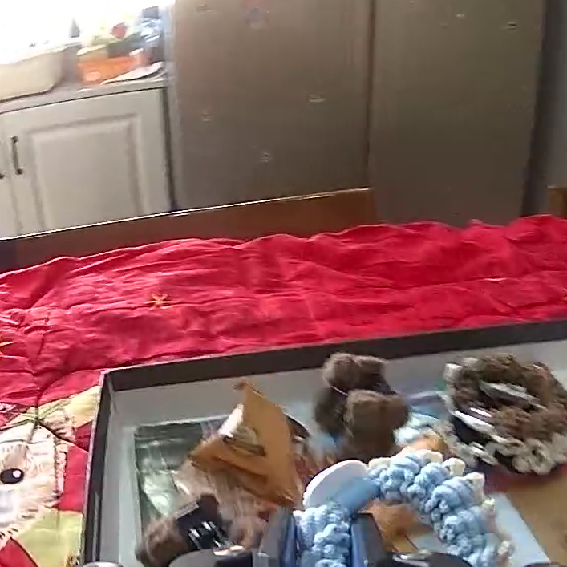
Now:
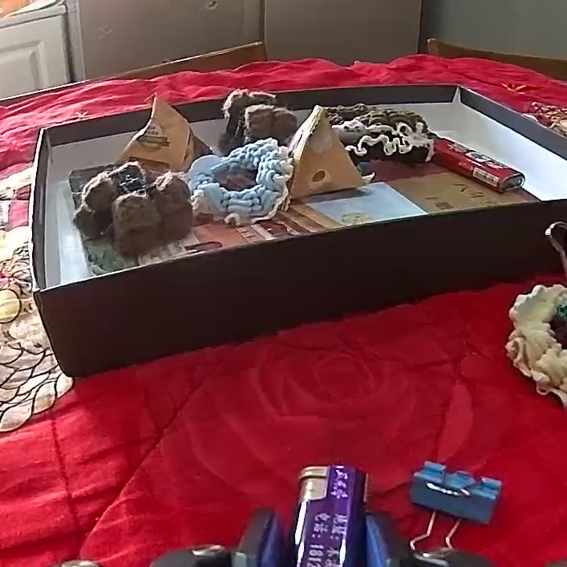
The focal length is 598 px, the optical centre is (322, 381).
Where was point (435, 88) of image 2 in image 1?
[566, 323]
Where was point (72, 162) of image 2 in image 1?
[140, 414]
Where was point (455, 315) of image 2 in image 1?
out of view
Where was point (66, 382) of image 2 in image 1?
out of view
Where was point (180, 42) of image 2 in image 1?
[283, 136]
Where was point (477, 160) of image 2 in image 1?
out of view
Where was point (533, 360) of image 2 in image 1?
out of view
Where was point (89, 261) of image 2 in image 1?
out of view
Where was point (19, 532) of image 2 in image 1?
out of view
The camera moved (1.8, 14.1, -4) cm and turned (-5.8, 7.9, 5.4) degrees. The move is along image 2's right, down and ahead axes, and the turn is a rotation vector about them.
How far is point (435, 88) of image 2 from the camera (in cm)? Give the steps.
Same point in image 1: (566, 323)
Lens distortion: too large to triangulate
Estimated depth ≈ 42.9 cm
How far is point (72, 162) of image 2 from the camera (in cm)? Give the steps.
Same point in image 1: (140, 414)
Lens distortion: too large to triangulate
Estimated depth ≈ 34.6 cm
